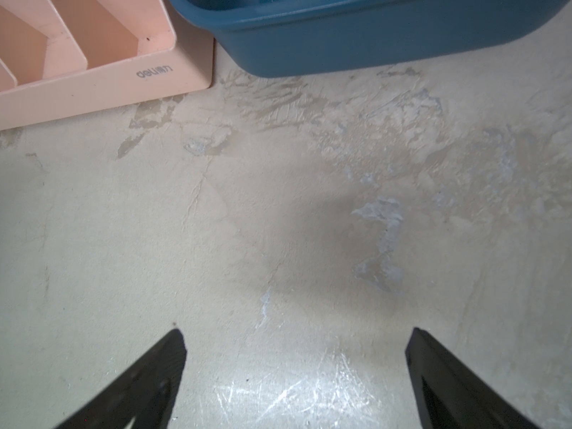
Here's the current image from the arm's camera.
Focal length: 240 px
the surface at (138, 41) observed depth	24 cm
nearer the camera, the surface at (23, 227) or the surface at (206, 26)	The surface at (206, 26)
sensor-to-surface at (80, 209) distance	25 cm
